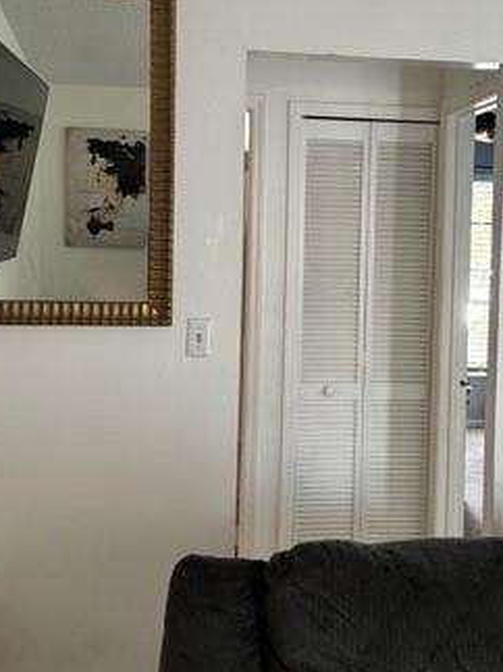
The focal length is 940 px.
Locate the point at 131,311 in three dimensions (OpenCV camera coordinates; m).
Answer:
(-0.32, -0.07, 2.57)

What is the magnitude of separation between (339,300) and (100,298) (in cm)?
121

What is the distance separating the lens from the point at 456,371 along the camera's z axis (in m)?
3.55

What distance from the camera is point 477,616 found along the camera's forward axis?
1613mm

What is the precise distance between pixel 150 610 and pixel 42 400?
66cm

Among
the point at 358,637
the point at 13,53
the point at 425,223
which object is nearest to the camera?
the point at 358,637

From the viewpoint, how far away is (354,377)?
141 inches

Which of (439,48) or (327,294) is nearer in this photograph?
(439,48)

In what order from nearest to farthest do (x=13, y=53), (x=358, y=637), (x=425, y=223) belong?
(x=358, y=637)
(x=13, y=53)
(x=425, y=223)

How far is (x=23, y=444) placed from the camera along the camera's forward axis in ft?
8.62

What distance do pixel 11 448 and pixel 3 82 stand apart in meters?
0.97

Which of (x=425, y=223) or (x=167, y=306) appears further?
(x=425, y=223)

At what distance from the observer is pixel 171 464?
266cm

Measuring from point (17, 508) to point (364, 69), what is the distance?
193 centimetres

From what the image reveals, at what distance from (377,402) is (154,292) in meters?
1.32

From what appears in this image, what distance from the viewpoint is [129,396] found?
263 centimetres

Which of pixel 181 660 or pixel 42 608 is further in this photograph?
pixel 42 608

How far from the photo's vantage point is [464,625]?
1.60m

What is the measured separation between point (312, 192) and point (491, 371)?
1.09 meters

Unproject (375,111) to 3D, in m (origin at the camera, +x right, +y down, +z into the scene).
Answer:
(0.46, -0.84, 3.43)

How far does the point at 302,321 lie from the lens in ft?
11.5

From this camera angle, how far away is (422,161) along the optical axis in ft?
11.4

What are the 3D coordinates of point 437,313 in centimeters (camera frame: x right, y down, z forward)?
(70, -9, 352)
